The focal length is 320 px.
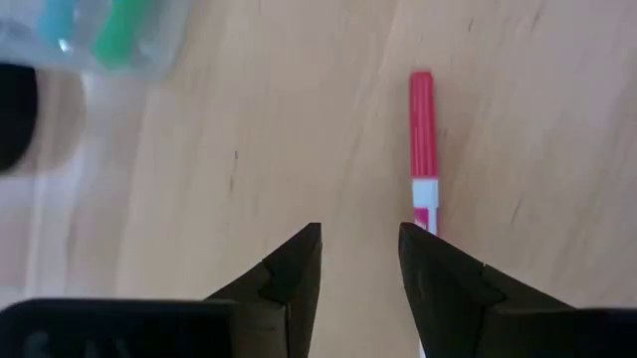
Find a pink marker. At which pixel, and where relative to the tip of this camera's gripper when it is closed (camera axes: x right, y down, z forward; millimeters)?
[421,139], offset (34, -38, 32)

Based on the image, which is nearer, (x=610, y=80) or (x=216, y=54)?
(x=610, y=80)

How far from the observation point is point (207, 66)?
18.7cm

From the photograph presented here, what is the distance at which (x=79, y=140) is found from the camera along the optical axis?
0.224 metres

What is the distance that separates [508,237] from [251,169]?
0.437 ft

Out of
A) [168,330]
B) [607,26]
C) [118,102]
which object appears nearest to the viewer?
[168,330]

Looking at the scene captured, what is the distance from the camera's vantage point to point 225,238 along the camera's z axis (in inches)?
7.54

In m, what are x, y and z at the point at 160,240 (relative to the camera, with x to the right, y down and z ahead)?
(-0.104, 0.038, 0.208)

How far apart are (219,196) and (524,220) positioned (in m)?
0.158

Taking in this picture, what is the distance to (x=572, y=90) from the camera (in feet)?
0.431

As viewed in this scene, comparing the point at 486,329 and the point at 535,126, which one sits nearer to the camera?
the point at 486,329

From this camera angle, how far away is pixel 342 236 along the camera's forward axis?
0.168 meters

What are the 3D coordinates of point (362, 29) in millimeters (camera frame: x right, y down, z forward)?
(20, -75, 157)

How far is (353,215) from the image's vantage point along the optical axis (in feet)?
0.543

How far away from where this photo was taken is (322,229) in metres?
0.171

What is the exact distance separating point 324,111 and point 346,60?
0.028 meters

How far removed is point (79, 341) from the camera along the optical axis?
0.036 m

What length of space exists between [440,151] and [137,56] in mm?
187
